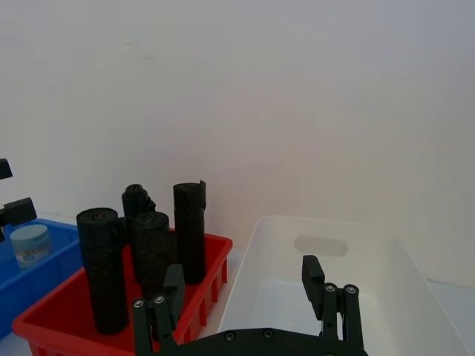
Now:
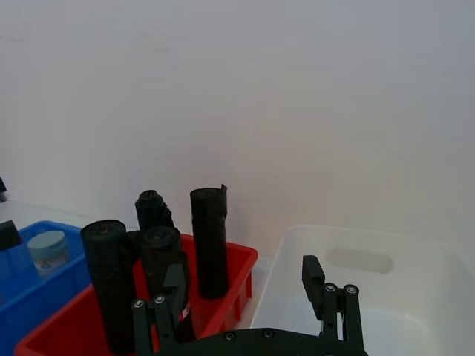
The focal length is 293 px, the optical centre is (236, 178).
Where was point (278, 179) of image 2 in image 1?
[251, 178]
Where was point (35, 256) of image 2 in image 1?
[17, 248]
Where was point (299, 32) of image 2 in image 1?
[271, 49]
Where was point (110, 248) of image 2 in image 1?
[104, 232]
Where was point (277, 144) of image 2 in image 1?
[250, 146]
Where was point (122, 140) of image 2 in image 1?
[104, 140]
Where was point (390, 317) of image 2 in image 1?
hidden
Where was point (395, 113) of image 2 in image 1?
[349, 121]
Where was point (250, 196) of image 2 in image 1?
[225, 193]
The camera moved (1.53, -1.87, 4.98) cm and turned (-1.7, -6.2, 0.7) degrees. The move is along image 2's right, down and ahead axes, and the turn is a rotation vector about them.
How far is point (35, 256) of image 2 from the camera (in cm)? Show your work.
In image 1: (17, 248)
Lens distortion: small
Without the rotation = (17, 248) rotated by (1.7, 6.2, -0.7) degrees = (65, 237)
Shift in x = 65 - 35 = 30 px
Pixels from centre = 65 - 236 = -171 px
Depth = (focal length * move right - pixels from centre * move ahead) / shift = (293 * 1.53 - (-171) * 4.98) / 30 = (448.29 - (-851.58)) / 30 = 1299.87 / 30 = 43.3 cm
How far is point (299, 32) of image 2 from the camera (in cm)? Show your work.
In image 1: (271, 49)
Lens distortion: small
Without the rotation = (271, 49) rotated by (1.7, 6.2, -0.7) degrees = (303, 35)
Shift in x = 303 - 299 = 4 px, too small to triangulate
Depth by eye ≈ 38.1 cm
